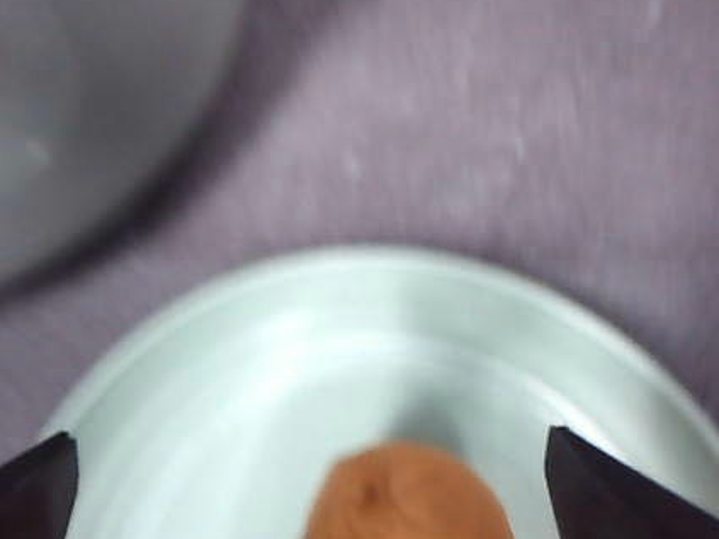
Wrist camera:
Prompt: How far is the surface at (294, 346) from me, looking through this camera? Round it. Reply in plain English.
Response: It's roughly 0.23 m from the lens.

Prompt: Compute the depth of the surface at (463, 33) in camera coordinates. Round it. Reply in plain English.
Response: Estimated at 0.27 m.

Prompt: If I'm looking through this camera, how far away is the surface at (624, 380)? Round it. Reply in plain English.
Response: 0.20 m or so.

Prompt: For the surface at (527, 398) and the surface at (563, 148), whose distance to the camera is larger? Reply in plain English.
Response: The surface at (563, 148) is the farther one.

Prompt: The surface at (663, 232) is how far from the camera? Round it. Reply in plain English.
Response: 0.23 m from the camera.

